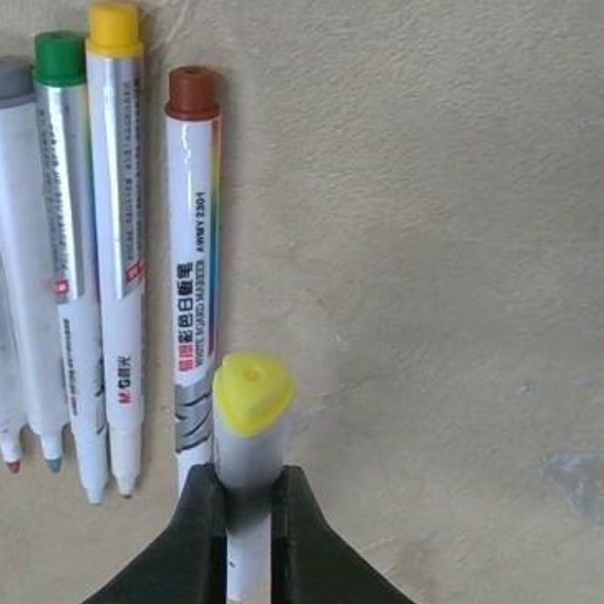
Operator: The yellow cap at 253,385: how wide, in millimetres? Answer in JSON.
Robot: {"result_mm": 13}
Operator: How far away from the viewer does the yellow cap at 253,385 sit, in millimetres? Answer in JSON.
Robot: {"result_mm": 118}
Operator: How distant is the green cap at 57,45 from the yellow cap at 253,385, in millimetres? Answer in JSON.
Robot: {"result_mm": 74}
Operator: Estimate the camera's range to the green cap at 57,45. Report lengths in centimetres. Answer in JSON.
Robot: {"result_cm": 13}
